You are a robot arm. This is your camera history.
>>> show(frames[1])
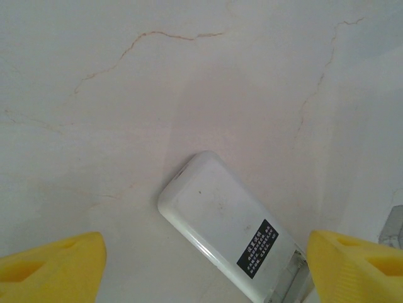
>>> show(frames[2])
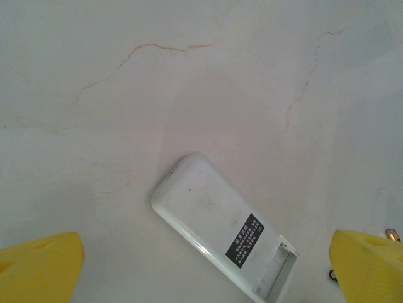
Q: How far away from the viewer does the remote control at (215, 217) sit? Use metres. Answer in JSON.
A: {"estimate_m": 0.174}
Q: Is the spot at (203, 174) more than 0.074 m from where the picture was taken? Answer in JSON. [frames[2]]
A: {"estimate": true}
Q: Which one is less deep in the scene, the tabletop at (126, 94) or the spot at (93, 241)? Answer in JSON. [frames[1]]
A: {"estimate": "spot at (93, 241)"}
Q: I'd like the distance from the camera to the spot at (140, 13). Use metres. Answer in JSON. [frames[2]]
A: {"estimate_m": 0.195}
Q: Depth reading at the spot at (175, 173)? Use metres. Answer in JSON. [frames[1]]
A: {"estimate_m": 0.167}
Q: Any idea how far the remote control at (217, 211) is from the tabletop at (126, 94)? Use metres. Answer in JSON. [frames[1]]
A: {"estimate_m": 0.095}
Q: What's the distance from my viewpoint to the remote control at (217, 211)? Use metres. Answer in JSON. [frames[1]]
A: {"estimate_m": 0.158}
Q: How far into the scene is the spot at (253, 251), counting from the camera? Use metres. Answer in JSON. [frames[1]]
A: {"estimate_m": 0.165}
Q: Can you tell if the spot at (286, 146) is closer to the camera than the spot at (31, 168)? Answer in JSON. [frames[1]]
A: {"estimate": false}
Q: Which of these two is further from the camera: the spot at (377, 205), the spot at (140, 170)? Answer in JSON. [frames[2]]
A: {"estimate": "spot at (377, 205)"}
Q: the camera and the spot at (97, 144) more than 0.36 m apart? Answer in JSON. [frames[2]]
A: {"estimate": false}
